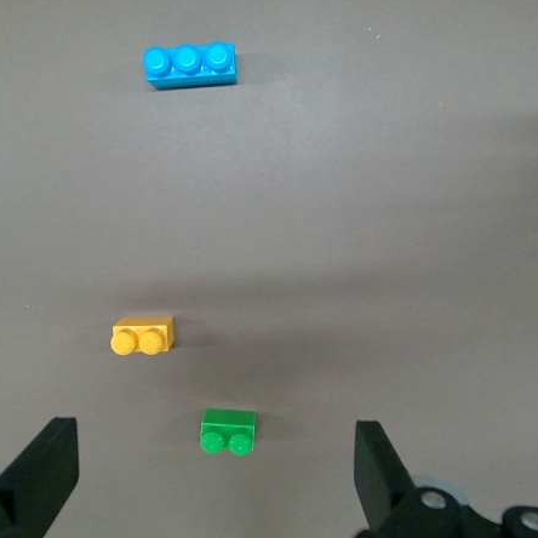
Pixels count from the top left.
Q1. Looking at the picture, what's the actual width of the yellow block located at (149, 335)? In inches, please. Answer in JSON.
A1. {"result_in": 1.6}

